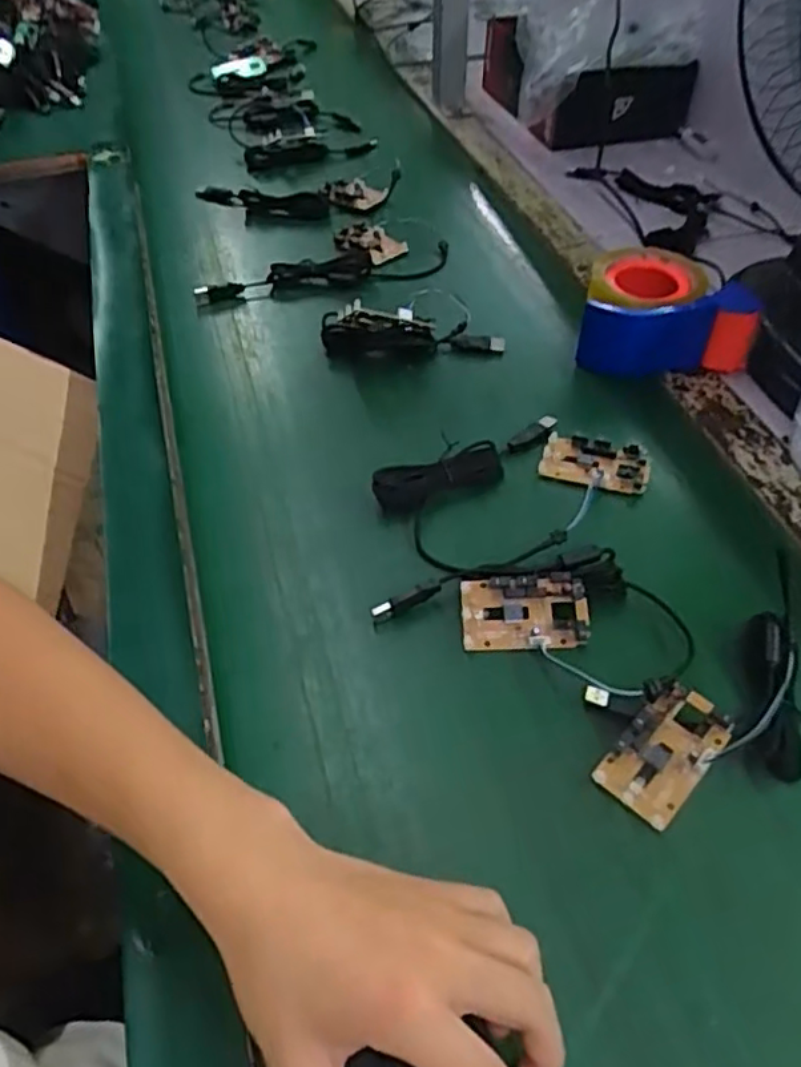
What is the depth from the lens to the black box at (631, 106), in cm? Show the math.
Edge pixels: (529, 127), (688, 108)
Actual size parallel to the image plane ≈ 20.2 cm
Size in the image = √((688 - 529)² + (127 - 108)²) = 160 px
Focal length ≈ 770 px
Distance from the camera = focal length · actual size / size in the image = 770 · 20.2 / 160 = 97.2 cm
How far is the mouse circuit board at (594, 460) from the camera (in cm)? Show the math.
Edge pixels: (541, 454), (649, 473)
Actual size parallel to the image plane ≈ 8.3 cm
Size in the image = √((649 - 541)² + (473 - 454)²) = 110 px
Distance from the camera = focal length · actual size / size in the image = 770 · 8.3 / 110 = 58.1 cm
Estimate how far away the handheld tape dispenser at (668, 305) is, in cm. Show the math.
Edge pixels: (582, 313), (760, 313)
Actual size parallel to the image plane ≈ 15.9 cm
Size in the image = 760 - 582 = 178 px
Distance from the camera = focal length · actual size / size in the image = 770 · 15.9 / 178 = 68.8 cm
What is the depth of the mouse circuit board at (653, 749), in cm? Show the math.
Edge pixels: (706, 698), (622, 806)
Actual size parallel to the image plane ≈ 7.5 cm
Size in the image = √((706 - 622)² + (806 - 698)²) = 137 px
Distance from the camera = focal length · actual size / size in the image = 770 · 7.5 / 137 = 42.2 cm
